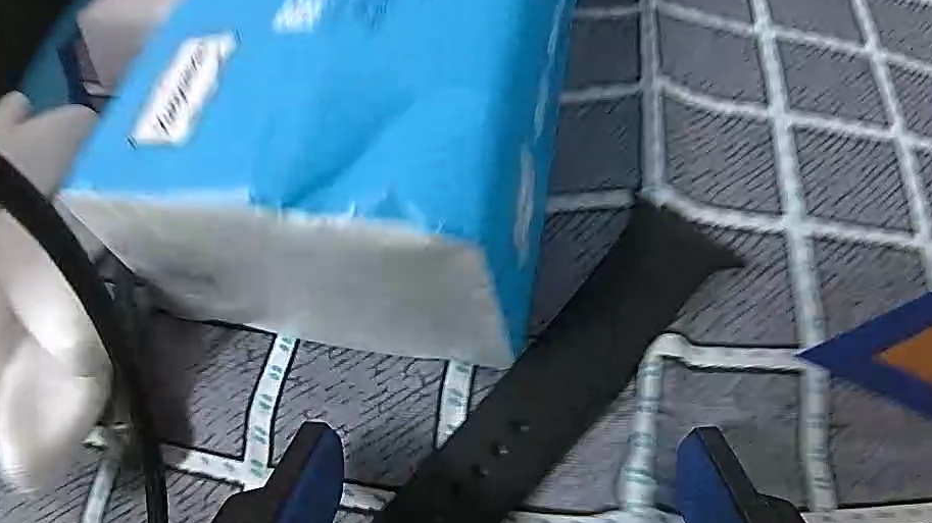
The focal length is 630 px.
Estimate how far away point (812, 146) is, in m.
0.165
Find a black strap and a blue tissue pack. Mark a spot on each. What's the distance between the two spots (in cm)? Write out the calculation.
Black strap: at (578, 365), depth: about 13.3 cm
Blue tissue pack: at (323, 153), depth: about 9.6 cm
Gap across the image: about 5.9 cm
Depth gap = 13.3 - 9.6 = 3.7 cm
Straight-line distance = sqrt(gap across the image^2 + depth gap^2) = sqrt(5.9^2 + 3.7^2) = 7.0 cm
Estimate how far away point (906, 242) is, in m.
0.149
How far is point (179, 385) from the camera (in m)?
0.136
